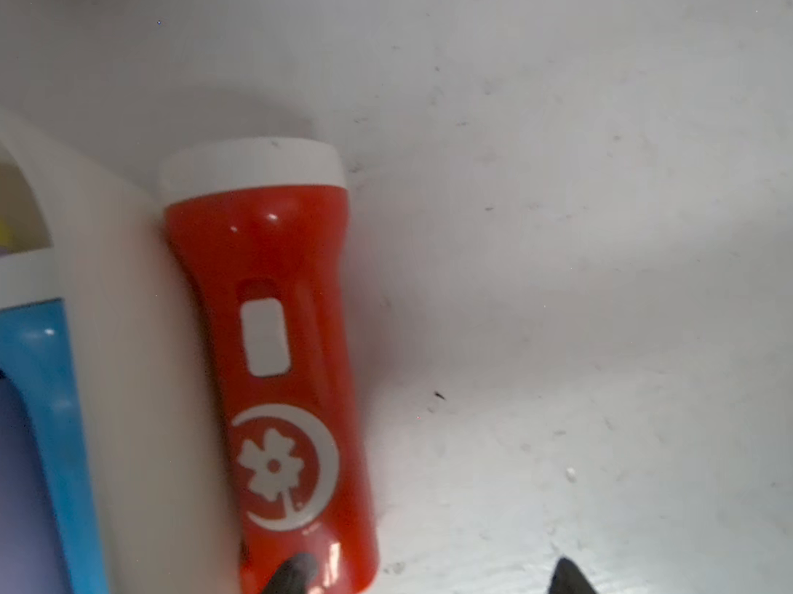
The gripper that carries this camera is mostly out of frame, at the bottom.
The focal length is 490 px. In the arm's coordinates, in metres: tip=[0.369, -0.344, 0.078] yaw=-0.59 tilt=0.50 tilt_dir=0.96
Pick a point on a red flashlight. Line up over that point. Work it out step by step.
Red flashlight: at (254, 198)
Going straight down, the gripper lands at: (420, 475)
Error right in the picture: about -0.039 m
Error up in the picture: about 0.075 m
Picture right, in the arm's axes = (cos(yaw), sin(yaw)) = (cos(-0.59), sin(-0.59)) = (0.831, -0.556)
Picture up, in the arm's axes = (-sin(yaw), cos(yaw)) = (0.556, 0.831)
Move = error right * picture right + error up * picture up = -0.039 * (0.831, -0.556) + 0.075 * (0.556, 0.831) = (0.009, 0.084) m
New position = tip + move = (0.369, -0.344) + (0.009, 0.084) = (0.378, -0.260) m
Distance to move = sqrt(0.009^2 + 0.084^2) = 0.084 m
Lined up before moving (within 0.02 m)? 0.084 >= 0.02, so no
